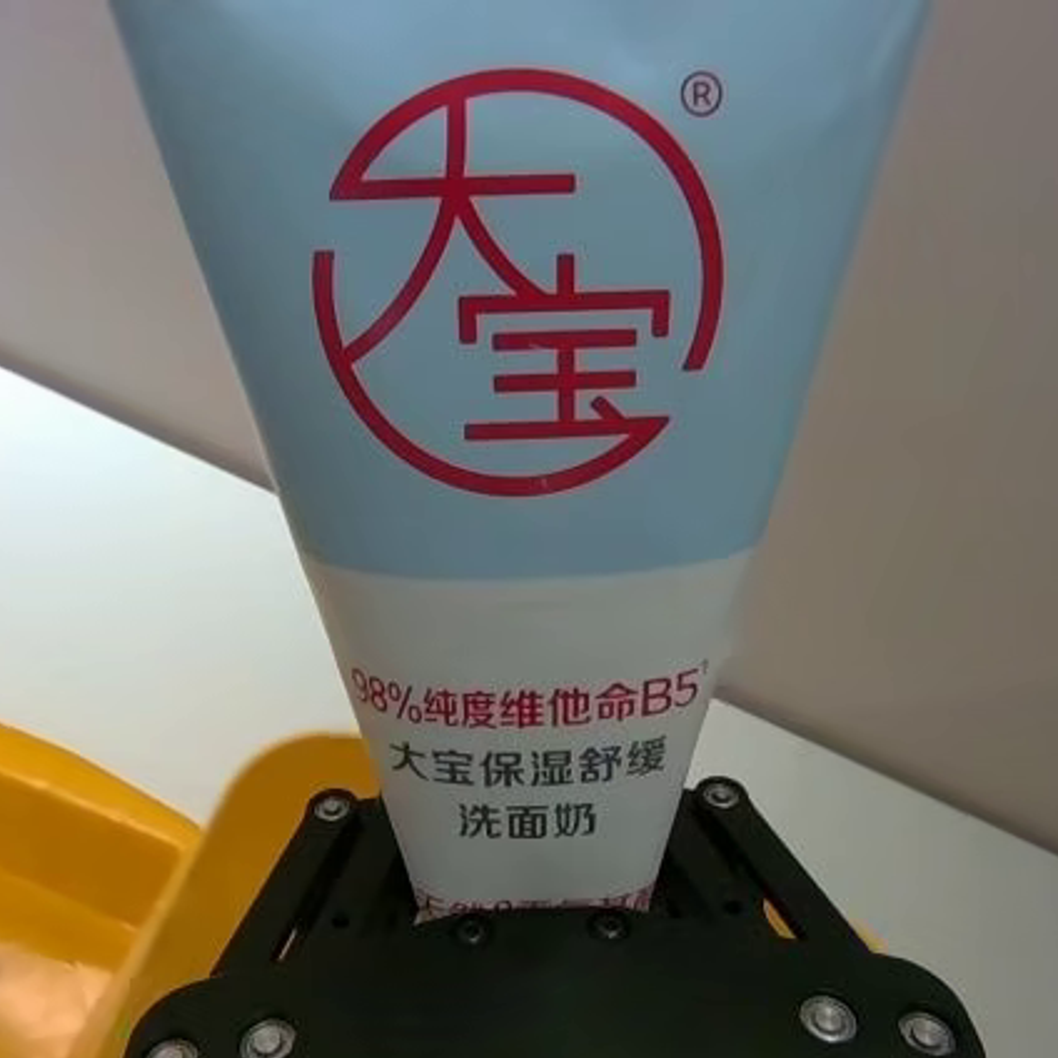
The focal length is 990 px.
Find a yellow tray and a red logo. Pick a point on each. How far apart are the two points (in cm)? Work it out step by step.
Yellow tray: at (76, 899), depth ≈ 30.9 cm
Red logo: at (585, 417), depth ≈ 8.0 cm
Gap across the image ≈ 17.8 cm
Depth gap = 30.9 − 8.0 = 22.9 cm
Distance = √(gap across the image² + depth gap²) = √(17.8² + 22.9²) = 29.0 cm
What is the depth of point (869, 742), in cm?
44.1
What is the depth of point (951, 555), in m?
0.36
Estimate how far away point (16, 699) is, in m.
0.35
